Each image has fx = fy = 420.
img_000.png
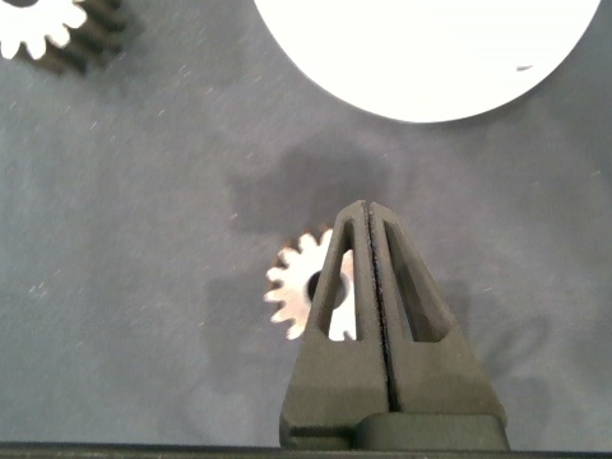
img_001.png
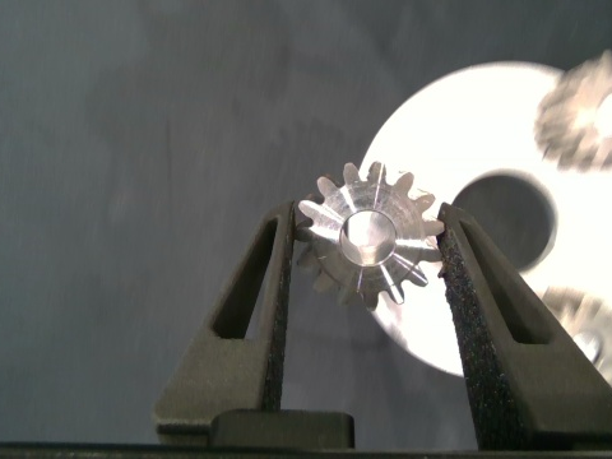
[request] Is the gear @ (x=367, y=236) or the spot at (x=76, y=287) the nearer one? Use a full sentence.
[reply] Out of the gear @ (x=367, y=236) and the spot at (x=76, y=287), closest to the camera is the gear @ (x=367, y=236).
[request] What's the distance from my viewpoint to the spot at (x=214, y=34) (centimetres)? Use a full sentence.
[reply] The spot at (x=214, y=34) has a depth from the camera of 19.2 centimetres.
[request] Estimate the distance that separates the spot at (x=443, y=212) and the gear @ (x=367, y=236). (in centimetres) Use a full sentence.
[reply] The direct distance between the spot at (x=443, y=212) and the gear @ (x=367, y=236) works out to 2.3 centimetres.
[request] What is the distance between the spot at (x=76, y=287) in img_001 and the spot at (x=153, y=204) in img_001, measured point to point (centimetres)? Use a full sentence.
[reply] Taking depth into account, the spot at (x=76, y=287) in img_001 and the spot at (x=153, y=204) in img_001 are 5.6 centimetres apart.
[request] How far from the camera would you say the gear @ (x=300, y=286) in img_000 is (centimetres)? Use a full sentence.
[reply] Measured from the camera, the gear @ (x=300, y=286) in img_000 is 15.2 centimetres away.
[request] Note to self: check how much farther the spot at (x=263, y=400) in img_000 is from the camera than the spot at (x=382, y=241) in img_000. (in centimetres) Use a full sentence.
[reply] The distance from the camera to the spot at (x=263, y=400) in img_000 exceeds that to the spot at (x=382, y=241) in img_000 by 6.8 centimetres.
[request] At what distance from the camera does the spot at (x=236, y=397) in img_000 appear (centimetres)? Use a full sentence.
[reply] The distance from the camera to the spot at (x=236, y=397) in img_000 is 17.4 centimetres.
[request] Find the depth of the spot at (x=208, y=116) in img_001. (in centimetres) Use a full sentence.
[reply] The spot at (x=208, y=116) in img_001 appears at a camera distance of 19.4 centimetres.
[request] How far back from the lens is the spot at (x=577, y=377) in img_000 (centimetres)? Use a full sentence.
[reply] The camera depth at the spot at (x=577, y=377) in img_000 is 18.0 centimetres.
